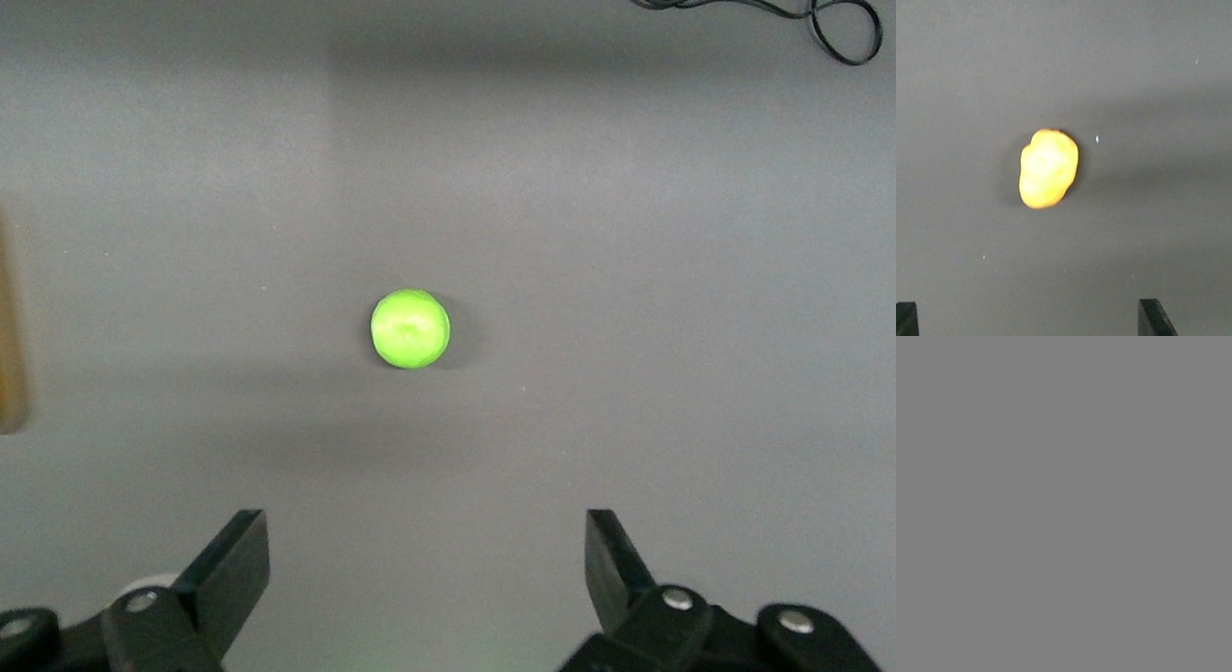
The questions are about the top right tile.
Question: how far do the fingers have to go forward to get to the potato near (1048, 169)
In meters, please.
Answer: About 0.285 m.

